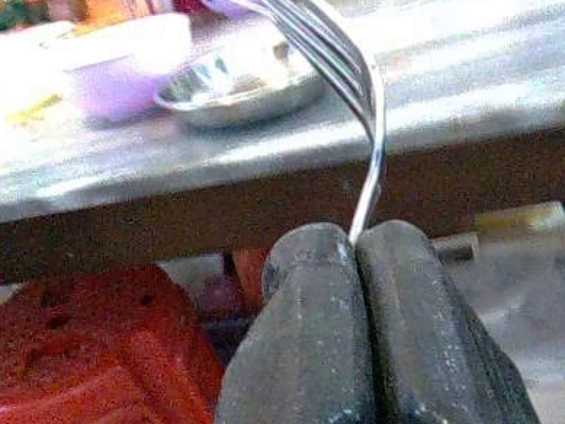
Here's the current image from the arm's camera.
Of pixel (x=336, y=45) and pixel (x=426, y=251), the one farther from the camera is pixel (x=336, y=45).
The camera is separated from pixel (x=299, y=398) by 2 inches.
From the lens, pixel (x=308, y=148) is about 15 inches away.
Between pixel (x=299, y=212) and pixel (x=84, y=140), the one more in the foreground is pixel (x=299, y=212).
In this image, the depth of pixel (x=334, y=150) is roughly 15 inches.
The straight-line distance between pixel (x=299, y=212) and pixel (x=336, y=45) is 11 inches.
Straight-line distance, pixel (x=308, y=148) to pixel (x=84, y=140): 9 inches.
